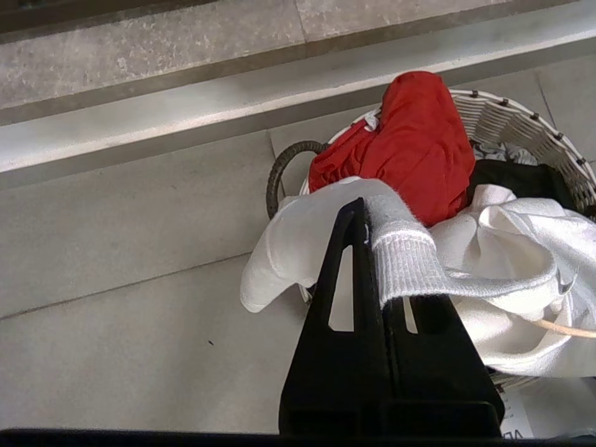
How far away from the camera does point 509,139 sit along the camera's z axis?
0.518 metres

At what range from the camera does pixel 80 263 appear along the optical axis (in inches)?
31.39

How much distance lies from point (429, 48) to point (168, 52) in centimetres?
43.3

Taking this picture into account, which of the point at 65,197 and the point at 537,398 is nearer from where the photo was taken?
the point at 537,398

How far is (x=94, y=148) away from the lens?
0.779m

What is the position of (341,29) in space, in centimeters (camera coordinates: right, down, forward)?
(6.4, -27.8, 57.3)

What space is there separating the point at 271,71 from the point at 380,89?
0.798ft

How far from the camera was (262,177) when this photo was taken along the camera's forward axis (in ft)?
2.693

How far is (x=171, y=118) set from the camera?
74.5 centimetres

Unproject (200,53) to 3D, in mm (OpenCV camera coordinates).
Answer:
(-135, -238, 580)

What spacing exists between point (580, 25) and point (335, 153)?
63.8 cm

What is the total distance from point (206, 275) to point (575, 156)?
632 mm

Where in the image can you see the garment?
(514, 273)

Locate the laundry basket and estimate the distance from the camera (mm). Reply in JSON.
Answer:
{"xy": [533, 134], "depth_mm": 483}

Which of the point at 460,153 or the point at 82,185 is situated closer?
the point at 460,153

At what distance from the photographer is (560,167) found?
0.470 meters

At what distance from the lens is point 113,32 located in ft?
1.942

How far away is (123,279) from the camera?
2.586 feet
